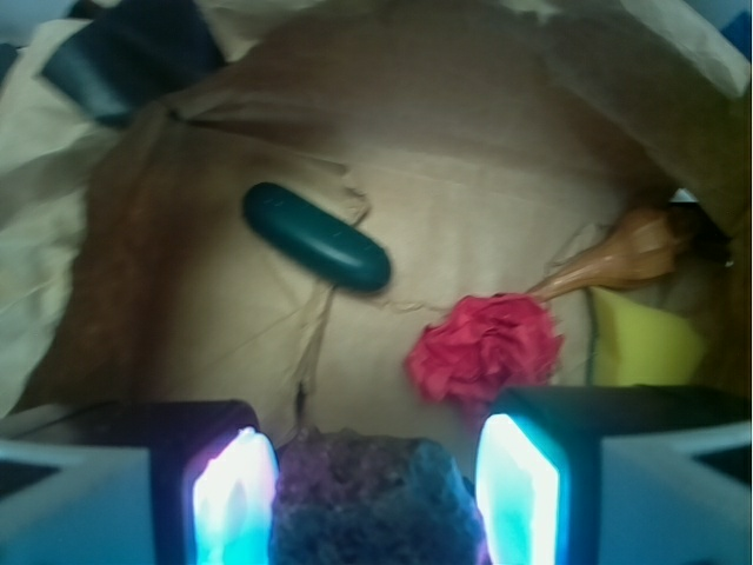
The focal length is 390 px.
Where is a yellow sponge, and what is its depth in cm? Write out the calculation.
Location: (647, 346)
Opposite edges: (597, 337), (697, 336)
Size in pixels = √((697 - 597)² + (337 - 336)²) = 100 px
Actual size ≈ 3.8 cm
Distance = focal length × actual size / size in pixels = 390 × 3.8 / 100 = 14.8 cm
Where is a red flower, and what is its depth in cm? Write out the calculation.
Location: (498, 341)
Opposite edges: (418, 386), (549, 316)
Size in pixels = √((549 - 418)² + (386 - 316)²) = 149 px
Actual size ≈ 5.8 cm
Distance = focal length × actual size / size in pixels = 390 × 5.8 / 149 = 15.2 cm
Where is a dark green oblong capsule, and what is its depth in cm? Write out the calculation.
Location: (299, 228)
Opposite edges: (245, 197), (387, 282)
Size in pixels = √((387 - 245)² + (282 - 197)²) = 165 px
Actual size ≈ 7.1 cm
Distance = focal length × actual size / size in pixels = 390 × 7.1 / 165 = 16.8 cm
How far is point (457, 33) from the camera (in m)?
0.132
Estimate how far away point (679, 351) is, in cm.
14.5
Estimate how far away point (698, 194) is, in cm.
12.1
